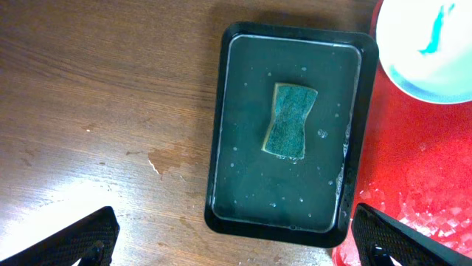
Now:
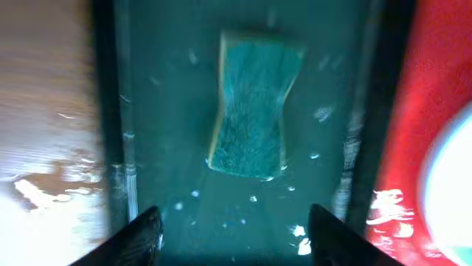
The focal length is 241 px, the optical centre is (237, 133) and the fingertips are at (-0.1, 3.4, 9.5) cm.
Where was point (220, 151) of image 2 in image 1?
[270, 141]
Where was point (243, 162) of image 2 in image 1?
[282, 147]
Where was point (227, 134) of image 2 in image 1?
[275, 132]
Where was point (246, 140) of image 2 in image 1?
[285, 135]
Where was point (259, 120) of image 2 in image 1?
[292, 125]
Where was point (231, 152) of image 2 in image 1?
[276, 142]
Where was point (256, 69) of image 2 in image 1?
[292, 99]
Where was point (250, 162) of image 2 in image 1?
[286, 147]
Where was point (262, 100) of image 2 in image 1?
[295, 115]
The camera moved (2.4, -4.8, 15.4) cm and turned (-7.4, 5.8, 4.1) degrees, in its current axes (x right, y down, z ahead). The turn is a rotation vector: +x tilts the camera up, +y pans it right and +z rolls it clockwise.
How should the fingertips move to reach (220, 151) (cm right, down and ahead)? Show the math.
Same point in image 1: (270, 141)
Lens distortion: small
Without the rotation = (270, 141) rotated by (7.4, -5.8, -4.1) degrees = (245, 108)
Disparity in y = 108 - 151 = -43 px
Pixels from centre = 108 - 133 = -25 px
Depth = (focal length · move down - pixels from centre · move ahead) / disparity = (241 · (-4.8) - (-25) · 15.4) / (-43) = (-1156.8 - (-385)) / (-43) = -771.8 / (-43) = 17.9 cm
Right of the camera = (x - centre x) · depth / focal length = (220 - 237) · 17.9 / 241 = -1.3 cm
Down from the camera = (y - centre y) · depth / focal length = (151 - 133) · 17.9 / 241 = 1.3 cm
Offset = (right, down, depth) - fingertips = (-1.3, 1.3, 17.9) - (-0.1, 3.4, 9.5) = (-1.2, -2.1, 8.4) cm
Between the fingers? no
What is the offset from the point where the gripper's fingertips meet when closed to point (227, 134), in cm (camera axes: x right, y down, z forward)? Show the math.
Same point in image 1: (275, 132)
Lens distortion: small
Without the rotation = (275, 132) rotated by (7.4, -5.8, -4.1) degrees = (249, 99)
Disparity in y = 99 - 134 = -35 px
Pixels from centre = 99 - 133 = -34 px
Depth = (focal length · move down - pixels from centre · move ahead) / disparity = (241 · (-4.8) - (-34) · 15.4) / (-35) = (-1156.8 - (-523.6)) / (-35) = -633.2 / (-35) = 18.1 cm
Right of the camera = (x - centre x) · depth / focal length = (227 - 237) · 18.1 / 241 = -0.8 cm
Down from the camera = (y - centre y) · depth / focal length = (134 - 133) · 18.1 / 241 = 0.1 cm
Offset = (right, down, depth) - fingertips = (-0.8, 0.1, 18.1) - (-0.1, 3.4, 9.5) = (-0.7, -3.3, 8.6) cm
Between the fingers? no
